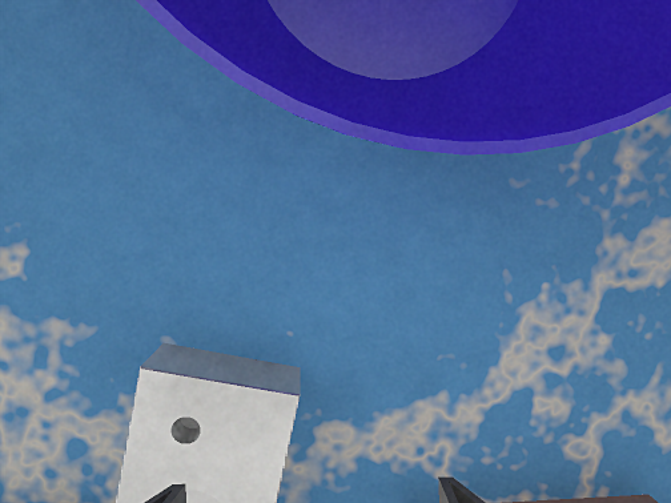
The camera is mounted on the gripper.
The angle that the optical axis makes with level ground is 82 deg.
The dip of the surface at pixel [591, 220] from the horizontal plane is 0 deg.
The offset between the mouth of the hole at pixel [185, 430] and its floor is 0.01 meters.
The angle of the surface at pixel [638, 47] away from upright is 19 deg.
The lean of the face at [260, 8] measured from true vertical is 29 deg.
